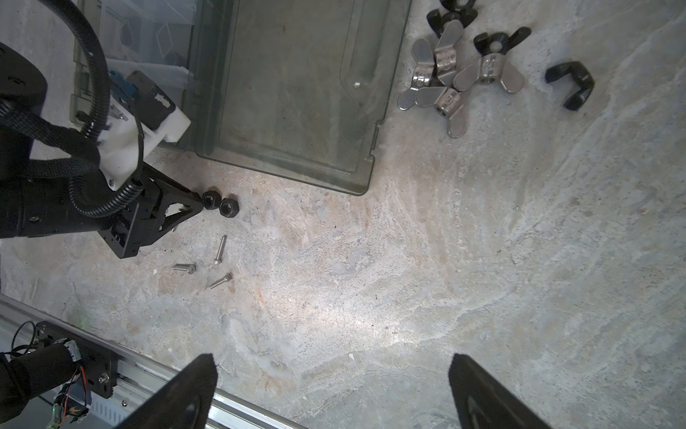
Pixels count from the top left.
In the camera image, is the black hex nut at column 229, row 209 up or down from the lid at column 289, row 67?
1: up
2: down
2
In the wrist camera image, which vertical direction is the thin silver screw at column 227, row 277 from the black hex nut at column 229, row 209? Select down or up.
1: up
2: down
2
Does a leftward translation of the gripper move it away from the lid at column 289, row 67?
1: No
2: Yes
1
